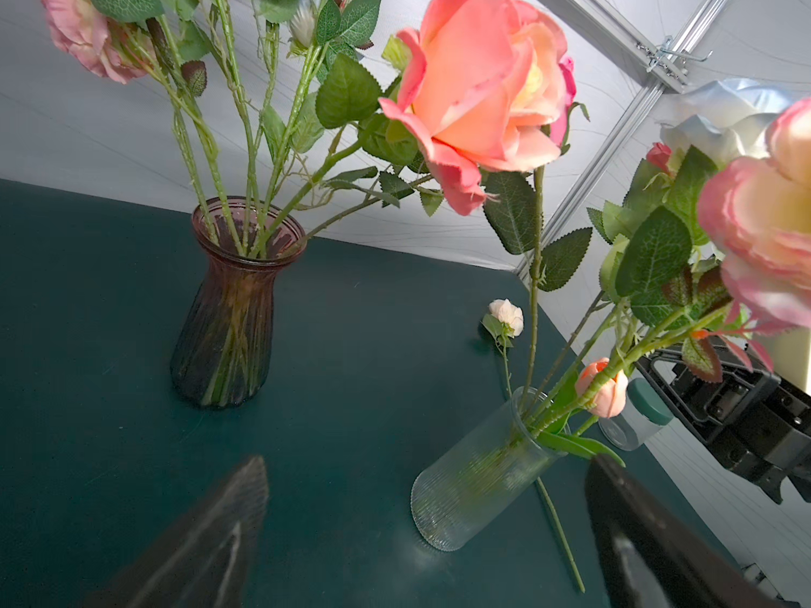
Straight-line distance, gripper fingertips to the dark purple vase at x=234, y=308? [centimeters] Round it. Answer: 33cm
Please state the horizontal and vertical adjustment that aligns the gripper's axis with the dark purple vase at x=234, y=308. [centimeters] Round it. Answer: 19cm left and 10cm down
